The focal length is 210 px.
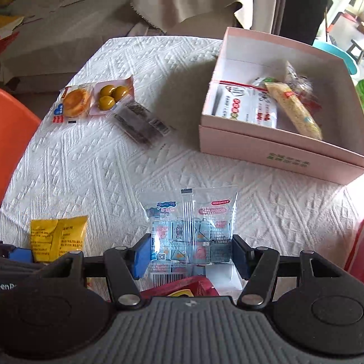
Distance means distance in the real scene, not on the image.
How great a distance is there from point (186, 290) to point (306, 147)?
6.73 inches

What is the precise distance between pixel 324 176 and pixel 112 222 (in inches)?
10.27

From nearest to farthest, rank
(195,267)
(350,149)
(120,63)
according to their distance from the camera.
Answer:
(195,267) < (350,149) < (120,63)

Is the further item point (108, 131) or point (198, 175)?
point (108, 131)

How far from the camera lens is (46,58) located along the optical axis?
0.732 meters

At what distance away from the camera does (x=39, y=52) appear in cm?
69.5

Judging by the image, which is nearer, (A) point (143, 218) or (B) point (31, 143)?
(A) point (143, 218)

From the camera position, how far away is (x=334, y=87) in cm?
25.4

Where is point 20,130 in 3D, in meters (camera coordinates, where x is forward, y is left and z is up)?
(0.516, 0.532, 0.173)

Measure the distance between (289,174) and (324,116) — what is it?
0.126 metres

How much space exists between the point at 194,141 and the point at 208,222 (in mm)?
149

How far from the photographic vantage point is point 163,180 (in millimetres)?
243

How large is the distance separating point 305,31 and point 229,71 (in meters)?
0.945

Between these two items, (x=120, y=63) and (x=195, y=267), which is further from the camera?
(x=120, y=63)

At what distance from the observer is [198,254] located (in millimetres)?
125

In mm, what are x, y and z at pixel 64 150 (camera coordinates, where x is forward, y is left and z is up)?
(278, 178, 48)

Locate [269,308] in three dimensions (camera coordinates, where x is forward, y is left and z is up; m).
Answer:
(0.051, -0.026, -0.038)

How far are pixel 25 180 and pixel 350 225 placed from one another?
18.75 inches

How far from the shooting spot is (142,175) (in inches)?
9.76

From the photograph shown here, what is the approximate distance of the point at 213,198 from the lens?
132mm

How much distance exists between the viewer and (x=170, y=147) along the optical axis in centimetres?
25.8

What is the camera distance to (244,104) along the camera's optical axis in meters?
0.246

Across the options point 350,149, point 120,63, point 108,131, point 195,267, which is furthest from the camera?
point 120,63
